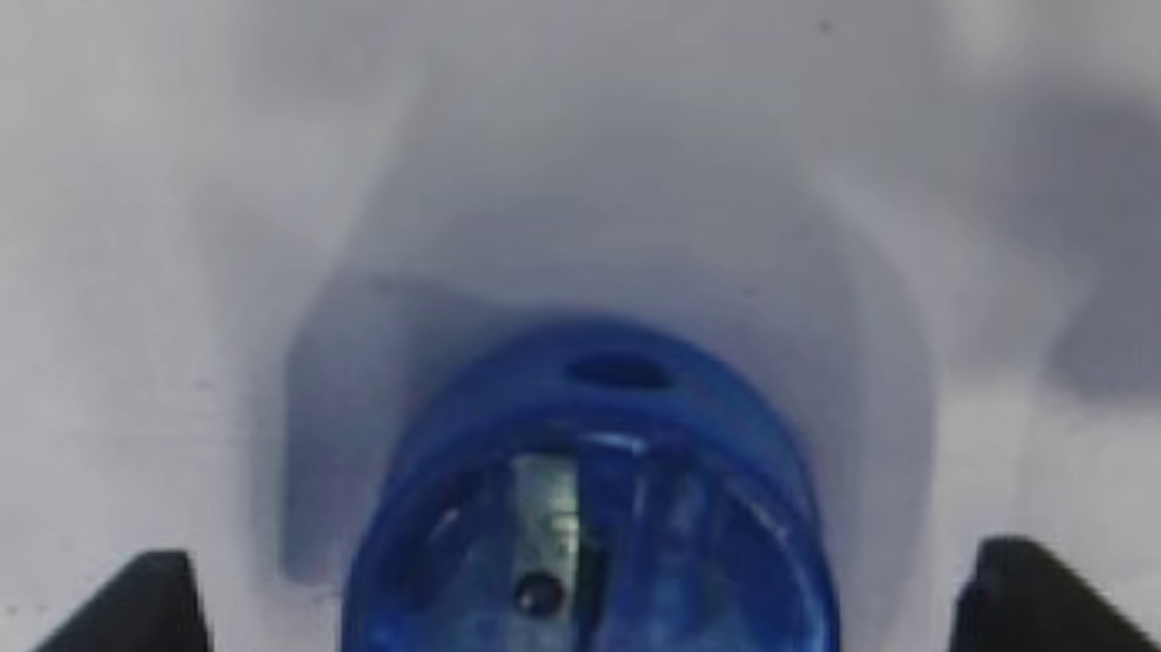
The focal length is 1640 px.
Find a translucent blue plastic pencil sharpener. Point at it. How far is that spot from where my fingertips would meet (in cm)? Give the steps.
Where the fingertips would meet: at (569, 590), depth ≈ 12.1 cm
Translucent blue plastic pencil sharpener: at (587, 643), depth ≈ 12.0 cm
Forward = object depth − fingertip depth = 12.0 − 12.1 = -0.1 cm
Right of the fingertips ≈ 0.1 cm
Down from the fingertips ≈ 0.3 cm
Distance = √(forward² + right² + down²) = √((-0.1)² + 0.1² + 0.3²) = 0.3 cm
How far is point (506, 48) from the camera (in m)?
0.123
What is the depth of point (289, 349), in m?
0.130
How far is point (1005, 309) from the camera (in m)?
0.127
